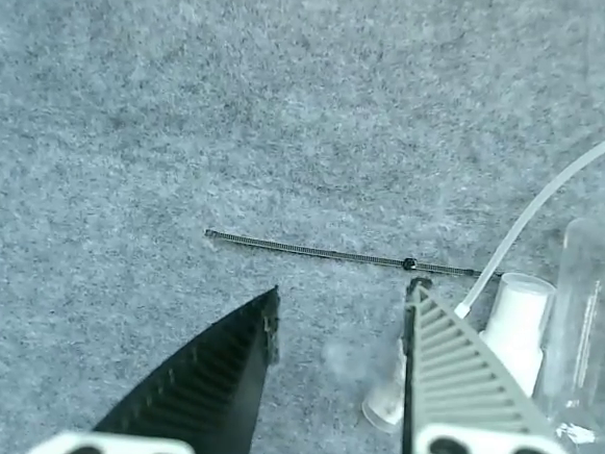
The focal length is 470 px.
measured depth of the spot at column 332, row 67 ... 16 centimeters
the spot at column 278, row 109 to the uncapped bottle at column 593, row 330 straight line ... 14 centimeters
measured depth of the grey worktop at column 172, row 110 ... 17 centimeters
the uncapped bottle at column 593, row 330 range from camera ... 18 centimeters
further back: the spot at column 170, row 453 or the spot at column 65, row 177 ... the spot at column 65, row 177
